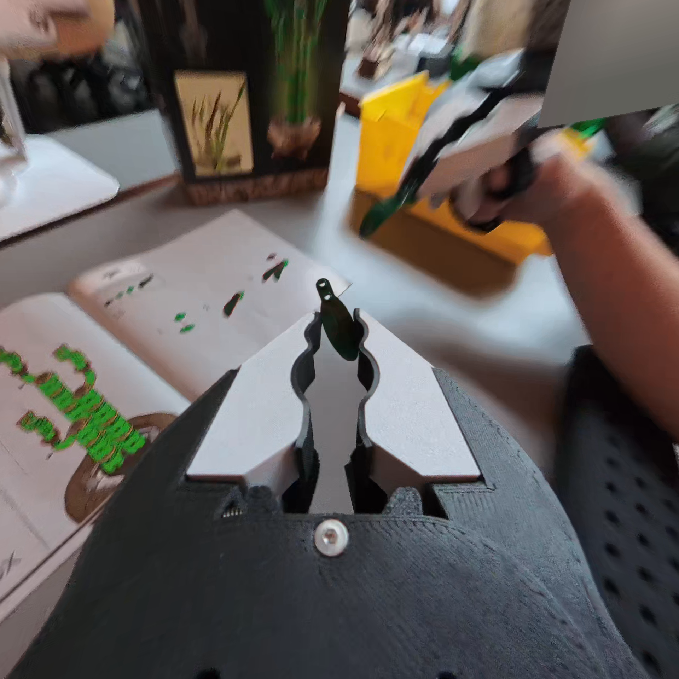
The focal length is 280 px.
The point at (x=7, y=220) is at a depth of 10.8 inches.
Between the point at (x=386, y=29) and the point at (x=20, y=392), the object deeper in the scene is the point at (x=386, y=29).
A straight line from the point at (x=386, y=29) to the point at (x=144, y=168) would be 26.7 inches long.
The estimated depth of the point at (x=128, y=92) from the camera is 75.1 inches.
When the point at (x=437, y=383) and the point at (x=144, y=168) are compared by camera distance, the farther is the point at (x=144, y=168).
